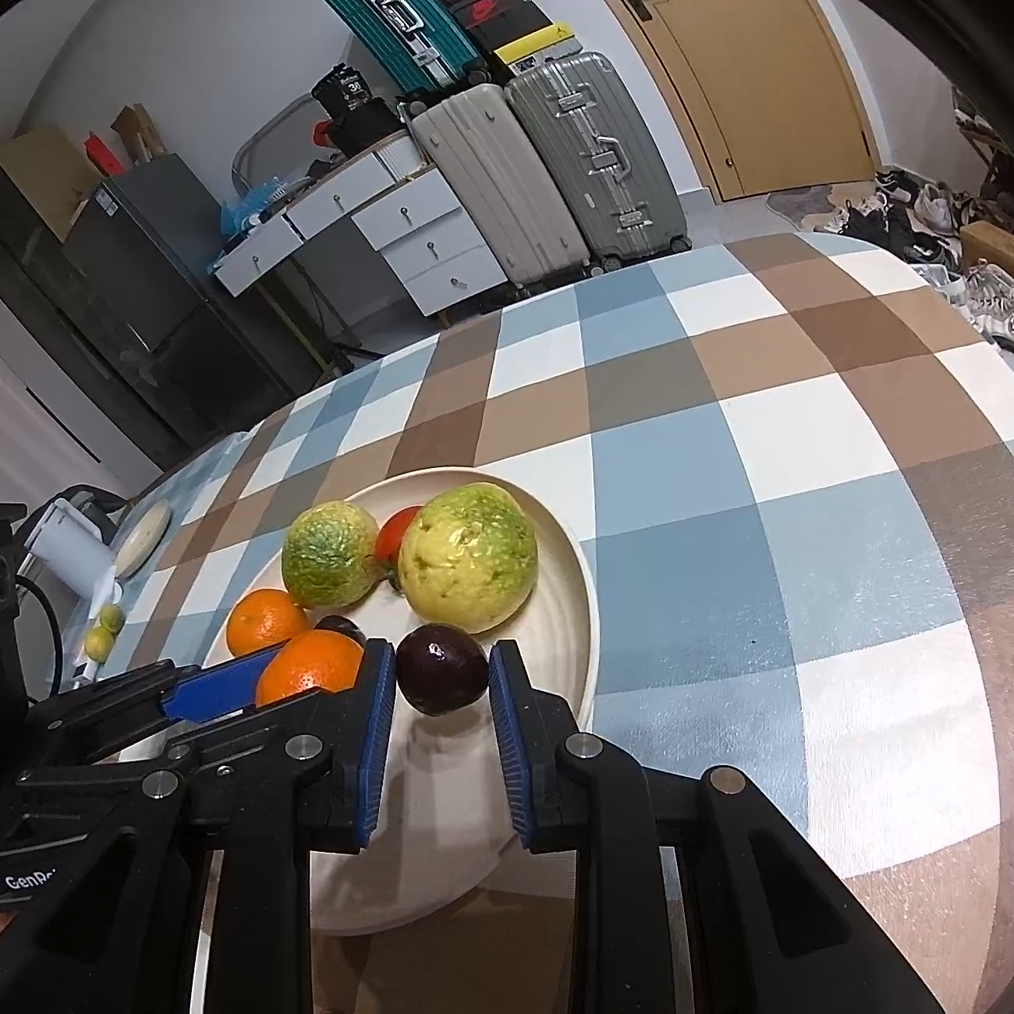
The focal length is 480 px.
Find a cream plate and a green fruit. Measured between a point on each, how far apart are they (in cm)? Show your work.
Cream plate: pixel (445, 825), depth ≈ 13.5 cm
Green fruit: pixel (471, 547), depth ≈ 15.1 cm
Offset across the image ≈ 9.0 cm
Depth offset = 15.1 − 13.5 = 1.6 cm
Total distance = √(offset across the image² + depth offset²) = √(9.0² + 1.6²) = 9.1 cm
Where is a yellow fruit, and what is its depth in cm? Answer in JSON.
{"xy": [98, 639], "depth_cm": 61.6}
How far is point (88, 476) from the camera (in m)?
2.744
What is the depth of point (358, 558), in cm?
20.8
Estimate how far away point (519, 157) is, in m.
1.096
